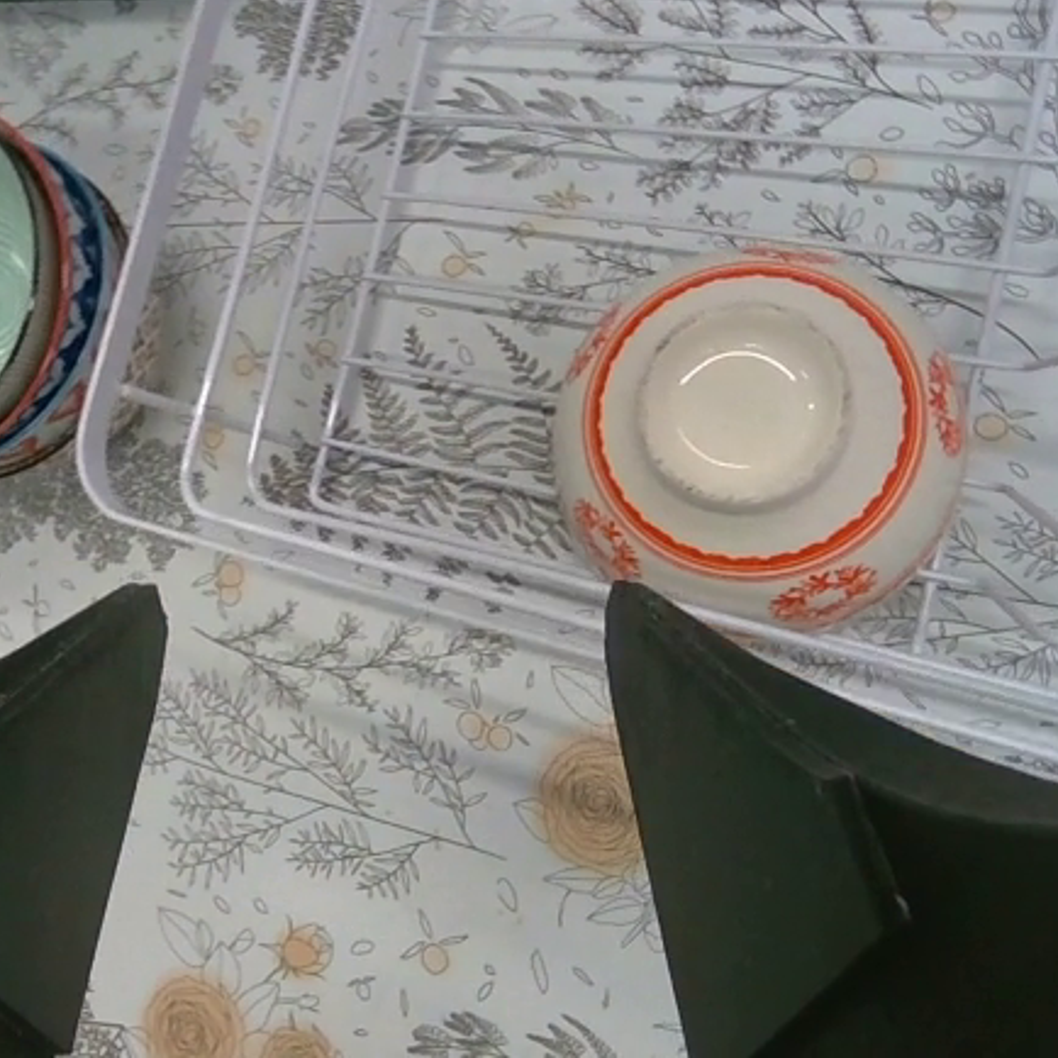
* **the white bowl at column 761, row 418 width, estimated (millimetres):** 101
* **Euclidean distance the white bowl at column 761, row 418 to the rack at column 598, row 84 (millimetres):** 167
* **farthest of the white bowl at column 761, row 418 and the rack:** rack
